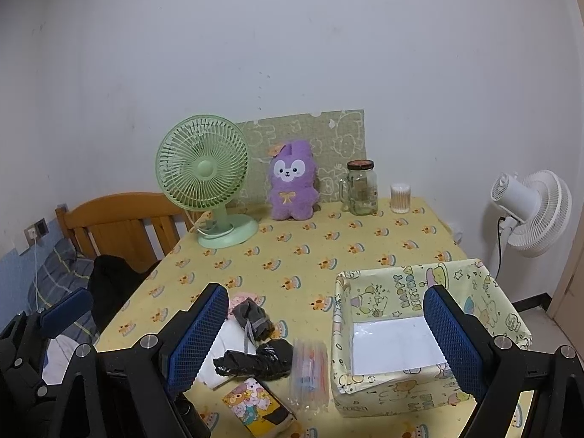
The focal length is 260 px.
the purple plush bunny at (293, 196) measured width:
12.4 cm.
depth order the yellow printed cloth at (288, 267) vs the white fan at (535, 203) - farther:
The white fan.
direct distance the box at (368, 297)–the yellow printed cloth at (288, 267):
23.6 cm.
